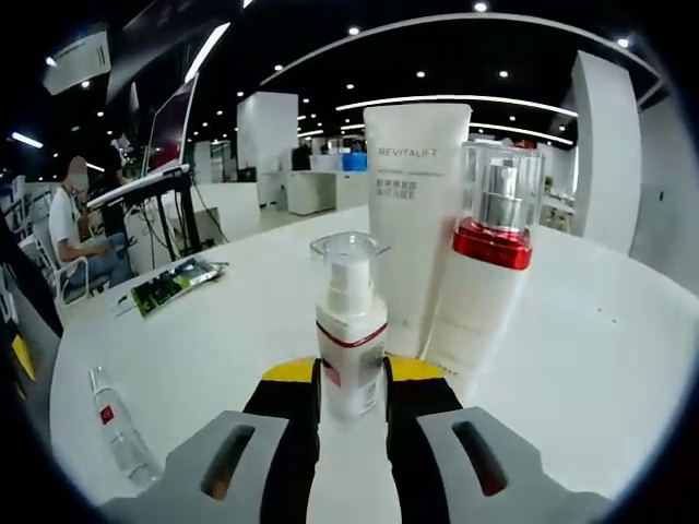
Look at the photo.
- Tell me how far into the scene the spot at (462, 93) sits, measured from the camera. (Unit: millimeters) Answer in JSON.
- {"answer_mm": 3420}
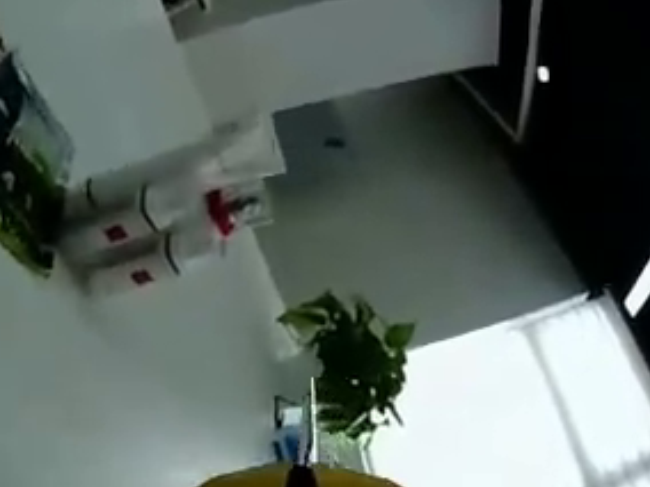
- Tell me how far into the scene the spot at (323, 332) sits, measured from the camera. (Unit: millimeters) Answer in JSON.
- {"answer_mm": 1204}
